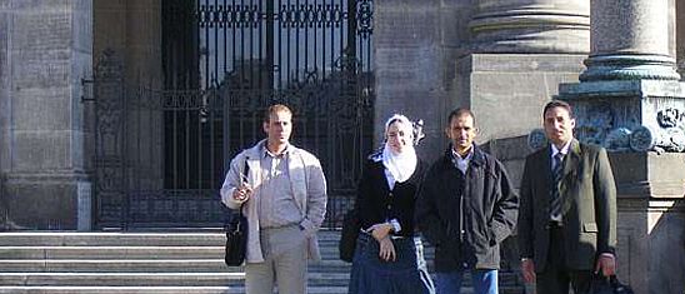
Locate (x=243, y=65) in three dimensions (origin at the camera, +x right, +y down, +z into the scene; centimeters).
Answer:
(-148, -121, 2471)

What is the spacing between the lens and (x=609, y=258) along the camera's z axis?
9572mm

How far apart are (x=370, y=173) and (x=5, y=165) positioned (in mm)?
10038

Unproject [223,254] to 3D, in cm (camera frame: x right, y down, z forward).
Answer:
(-120, 108, 1679)

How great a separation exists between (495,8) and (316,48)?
6.63 m

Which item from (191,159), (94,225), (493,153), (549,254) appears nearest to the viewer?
(549,254)

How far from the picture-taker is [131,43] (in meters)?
24.7

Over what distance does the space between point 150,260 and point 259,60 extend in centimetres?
822

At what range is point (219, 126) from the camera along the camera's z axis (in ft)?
78.3

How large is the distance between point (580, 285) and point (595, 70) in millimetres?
2710

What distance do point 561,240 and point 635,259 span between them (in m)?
1.79

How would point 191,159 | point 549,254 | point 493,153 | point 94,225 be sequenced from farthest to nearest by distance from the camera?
point 191,159 → point 94,225 → point 493,153 → point 549,254

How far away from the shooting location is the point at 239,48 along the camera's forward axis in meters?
24.8

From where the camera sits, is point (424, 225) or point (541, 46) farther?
point (541, 46)

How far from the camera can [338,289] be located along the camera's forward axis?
52.9ft

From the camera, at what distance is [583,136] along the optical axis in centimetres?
1202

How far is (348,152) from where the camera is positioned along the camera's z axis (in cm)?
2268

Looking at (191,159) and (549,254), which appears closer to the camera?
(549,254)

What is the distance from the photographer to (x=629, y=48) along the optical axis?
12.0 m

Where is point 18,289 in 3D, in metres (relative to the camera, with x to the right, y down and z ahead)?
(-3.17, 1.39, 16.32)

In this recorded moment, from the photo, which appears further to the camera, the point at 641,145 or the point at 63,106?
the point at 63,106

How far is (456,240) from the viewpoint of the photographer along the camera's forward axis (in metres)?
10.2

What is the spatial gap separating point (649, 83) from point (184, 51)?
1406cm
